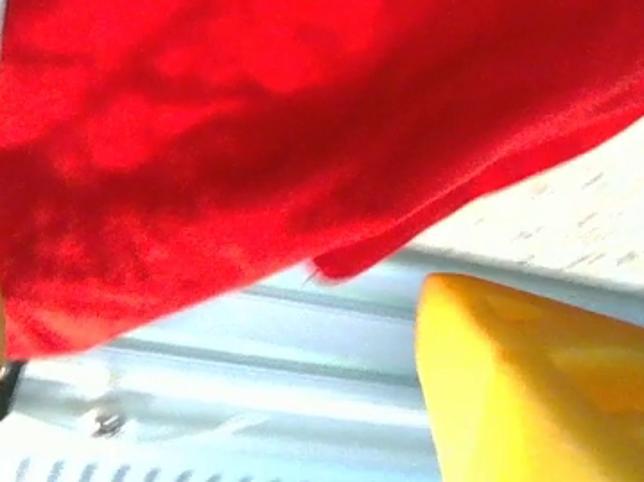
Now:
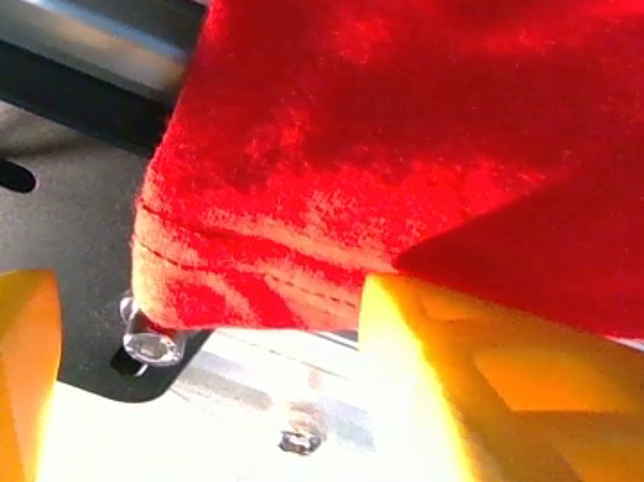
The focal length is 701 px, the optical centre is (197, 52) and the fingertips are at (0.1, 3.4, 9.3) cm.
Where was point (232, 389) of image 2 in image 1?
[56, 400]
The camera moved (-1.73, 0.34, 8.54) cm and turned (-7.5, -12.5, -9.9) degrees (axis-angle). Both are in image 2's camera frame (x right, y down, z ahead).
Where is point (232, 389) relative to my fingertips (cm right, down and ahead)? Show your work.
Same point in image 1: (56, 400)
Lens distortion: small
Corrected for the turn = (56, 400) rotated by (7.5, 12.5, 9.9) degrees = (168, 271)
Disparity in y = 271 − 389 = -118 px
Pixels from centre = 271 − 52 = 219 px
Depth = (focal length × move down − pixels from centre × move ahead) ÷ disparity = (701 × 0.34 − 219 × 8.54) ÷ (-118) = (238.34 − 1870.26) ÷ (-118) = -1631.92 ÷ (-118) = 13.8 cm
Right of the camera = (x − centre x) × depth ÷ focal length = (232 − 197) × 13.8 ÷ 701 = 0.7 cm
Down from the camera = (y − centre y) × depth ÷ focal length = (389 − 52) × 13.8 ÷ 701 = 6.6 cm
From the fingertips = (right, down, depth) − fingertips = (0.7, 6.6, 13.8) − (0.1, 3.4, 9.3) = (0.6, 3.2, 4.5) cm
If I closed now, would that point be between the fingertips? no
